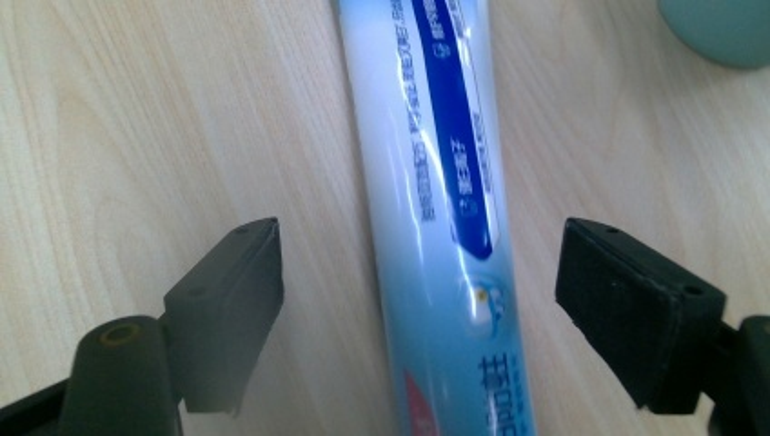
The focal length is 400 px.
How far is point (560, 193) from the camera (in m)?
0.14
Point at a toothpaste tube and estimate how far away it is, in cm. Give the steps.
Pixel: (418, 49)
Edges: (372, 224), (504, 209)
Size in the image = sqrt((504 - 372)^2 + (224 - 209)^2) = 133 px
Physical size: about 3.6 cm
Depth = focal length * physical size / size in the image = 400 * 3.6 / 133 = 10.8 cm
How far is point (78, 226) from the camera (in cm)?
12.5
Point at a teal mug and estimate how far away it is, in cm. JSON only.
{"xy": [720, 26], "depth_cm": 13.3}
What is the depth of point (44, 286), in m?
0.12
